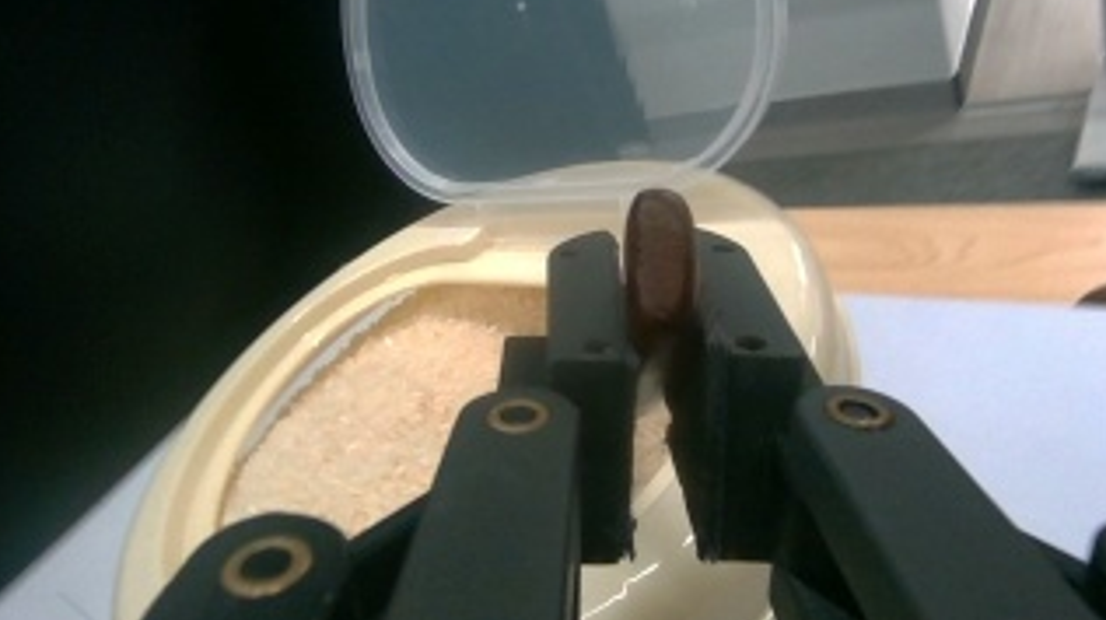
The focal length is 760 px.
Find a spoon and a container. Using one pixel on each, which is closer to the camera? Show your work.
Spoon: pixel (659, 257), depth ≈ 9.0 cm
Container: pixel (271, 397), depth ≈ 23.9 cm
Comparison: 9.0 < 23.9
Answer: spoon
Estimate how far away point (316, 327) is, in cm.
26.1
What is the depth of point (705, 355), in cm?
8.1
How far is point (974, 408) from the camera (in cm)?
30.5
